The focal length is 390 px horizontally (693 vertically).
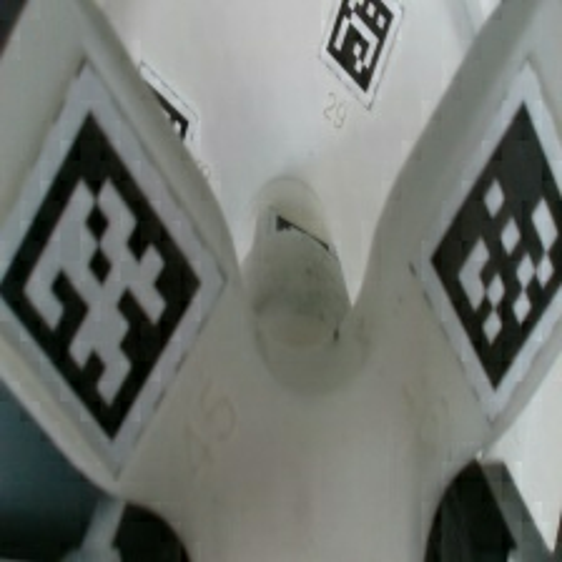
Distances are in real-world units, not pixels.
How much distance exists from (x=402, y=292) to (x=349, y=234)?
0.387 ft

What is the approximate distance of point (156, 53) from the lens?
0.162 meters

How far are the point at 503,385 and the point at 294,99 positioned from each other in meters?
0.119

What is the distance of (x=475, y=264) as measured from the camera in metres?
0.059

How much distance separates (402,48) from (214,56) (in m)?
0.078

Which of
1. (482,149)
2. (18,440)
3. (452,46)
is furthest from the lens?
(18,440)

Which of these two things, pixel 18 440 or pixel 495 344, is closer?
pixel 495 344

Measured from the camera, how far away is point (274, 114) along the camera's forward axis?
0.550 feet

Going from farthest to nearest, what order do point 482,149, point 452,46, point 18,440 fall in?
1. point 18,440
2. point 452,46
3. point 482,149

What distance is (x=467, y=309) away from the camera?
0.200ft

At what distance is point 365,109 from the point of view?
16.8cm

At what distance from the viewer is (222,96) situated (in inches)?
6.52

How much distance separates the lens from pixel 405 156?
6.77 inches

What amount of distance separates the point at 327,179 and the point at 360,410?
11.5 cm

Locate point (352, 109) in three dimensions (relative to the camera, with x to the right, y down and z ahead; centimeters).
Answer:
(2.9, -4.0, 16.8)

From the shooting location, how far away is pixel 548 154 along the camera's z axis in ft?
0.188

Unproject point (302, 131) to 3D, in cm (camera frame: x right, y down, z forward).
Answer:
(0.7, -3.5, 16.9)

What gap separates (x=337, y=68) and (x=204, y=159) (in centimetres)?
6.0

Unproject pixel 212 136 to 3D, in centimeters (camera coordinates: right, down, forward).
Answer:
(-3.1, -3.3, 16.8)

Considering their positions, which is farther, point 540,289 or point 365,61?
point 365,61

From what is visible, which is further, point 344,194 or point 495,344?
point 344,194

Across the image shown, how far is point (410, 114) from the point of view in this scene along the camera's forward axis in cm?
16.9

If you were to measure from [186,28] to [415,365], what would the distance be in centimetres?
13.1
